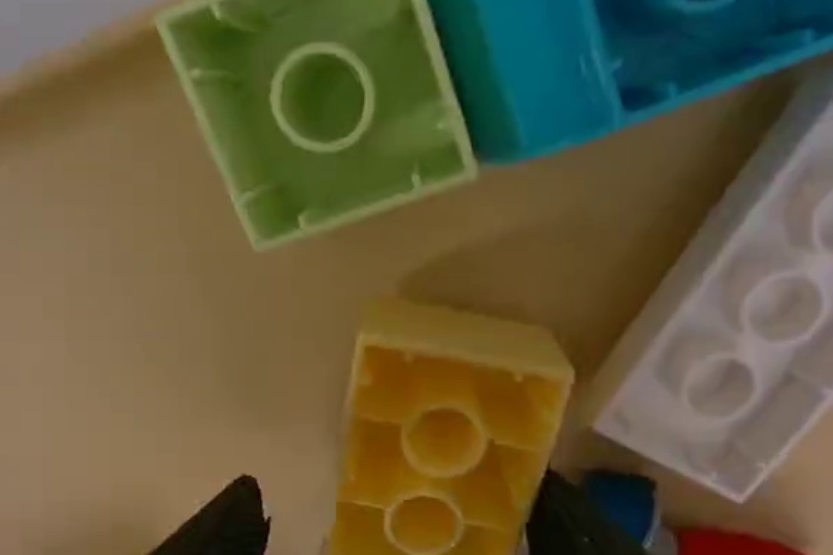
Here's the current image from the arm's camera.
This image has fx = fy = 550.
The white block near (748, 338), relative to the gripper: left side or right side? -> Right, I think.
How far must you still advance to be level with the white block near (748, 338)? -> Roughly 0.7cm.
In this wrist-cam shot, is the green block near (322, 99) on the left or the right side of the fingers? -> Left.
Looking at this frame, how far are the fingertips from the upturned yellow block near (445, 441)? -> The upturned yellow block near (445, 441) is 1.6cm away.
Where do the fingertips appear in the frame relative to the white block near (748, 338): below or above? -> The fingertips appear below the white block near (748, 338) in the frame.
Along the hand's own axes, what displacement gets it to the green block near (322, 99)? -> It's 1.0cm left, 6.4cm up and 1.2cm forward.
